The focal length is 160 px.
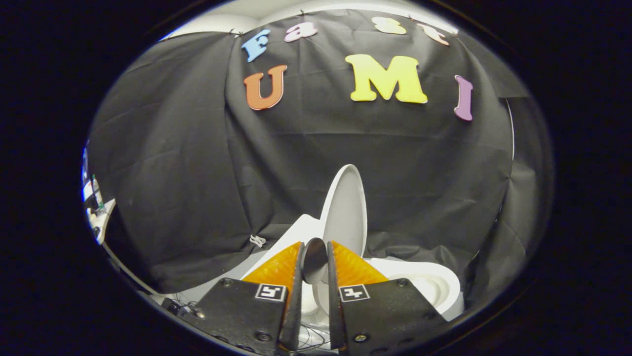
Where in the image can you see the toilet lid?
[345, 207]

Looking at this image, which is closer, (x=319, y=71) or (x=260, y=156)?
(x=319, y=71)

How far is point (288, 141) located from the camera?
101.6 cm

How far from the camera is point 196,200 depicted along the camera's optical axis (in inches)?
40.14

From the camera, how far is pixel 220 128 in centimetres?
107.9

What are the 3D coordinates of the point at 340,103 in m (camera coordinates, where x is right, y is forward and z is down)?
(0.114, 0.792, -0.495)

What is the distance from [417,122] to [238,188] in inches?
59.33

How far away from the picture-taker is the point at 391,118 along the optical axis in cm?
73.5

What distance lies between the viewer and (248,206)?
54.61 inches

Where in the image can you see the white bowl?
[429, 284]

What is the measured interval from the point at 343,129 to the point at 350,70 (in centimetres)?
42.1

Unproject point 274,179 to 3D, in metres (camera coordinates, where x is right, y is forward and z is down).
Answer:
(-0.357, 1.196, -0.007)

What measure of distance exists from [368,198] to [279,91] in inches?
39.64

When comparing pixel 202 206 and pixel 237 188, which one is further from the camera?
pixel 237 188

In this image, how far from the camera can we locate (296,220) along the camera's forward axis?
4.306 feet

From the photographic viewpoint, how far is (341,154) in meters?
0.934

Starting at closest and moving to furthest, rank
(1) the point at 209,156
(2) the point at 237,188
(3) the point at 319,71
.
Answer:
(3) the point at 319,71
(1) the point at 209,156
(2) the point at 237,188

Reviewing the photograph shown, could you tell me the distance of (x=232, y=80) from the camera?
915 mm

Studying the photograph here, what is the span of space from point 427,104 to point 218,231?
1944mm
